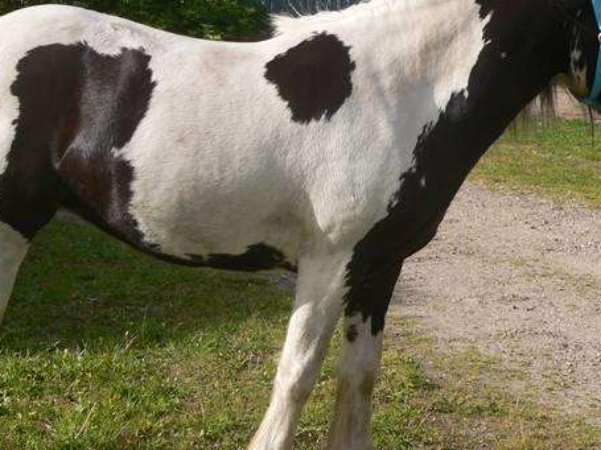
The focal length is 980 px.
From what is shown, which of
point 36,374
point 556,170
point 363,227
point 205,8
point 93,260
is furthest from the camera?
point 205,8

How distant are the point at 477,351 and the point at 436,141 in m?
2.33

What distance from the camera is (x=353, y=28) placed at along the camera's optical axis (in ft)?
10.8

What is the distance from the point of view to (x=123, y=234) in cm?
330

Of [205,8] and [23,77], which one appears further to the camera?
[205,8]

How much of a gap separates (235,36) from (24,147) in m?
9.85

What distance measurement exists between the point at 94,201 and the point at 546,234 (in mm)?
5016

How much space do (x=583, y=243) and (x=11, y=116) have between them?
5155mm

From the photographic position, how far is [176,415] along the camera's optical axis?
4.30 m

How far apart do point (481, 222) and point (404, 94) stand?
480 centimetres

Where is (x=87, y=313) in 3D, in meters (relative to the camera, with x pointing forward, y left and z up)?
(5.52, 1.19, -0.50)

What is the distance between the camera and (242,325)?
5.40 m

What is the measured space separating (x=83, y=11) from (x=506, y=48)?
4.77ft

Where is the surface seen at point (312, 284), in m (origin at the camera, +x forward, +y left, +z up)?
(3.20, -0.04, -0.19)

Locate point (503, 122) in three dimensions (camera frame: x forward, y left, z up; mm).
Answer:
(3296, -693, 351)

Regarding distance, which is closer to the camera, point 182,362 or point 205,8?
point 182,362

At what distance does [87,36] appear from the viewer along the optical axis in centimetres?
332

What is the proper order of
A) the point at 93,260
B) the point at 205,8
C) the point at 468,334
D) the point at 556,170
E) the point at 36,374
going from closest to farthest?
the point at 36,374
the point at 468,334
the point at 93,260
the point at 556,170
the point at 205,8

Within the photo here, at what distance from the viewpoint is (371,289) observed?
3.52 meters

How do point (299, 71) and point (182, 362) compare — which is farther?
point (182, 362)

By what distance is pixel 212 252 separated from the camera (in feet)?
10.8

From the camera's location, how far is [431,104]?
321 centimetres

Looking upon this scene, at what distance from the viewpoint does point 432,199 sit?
3192mm
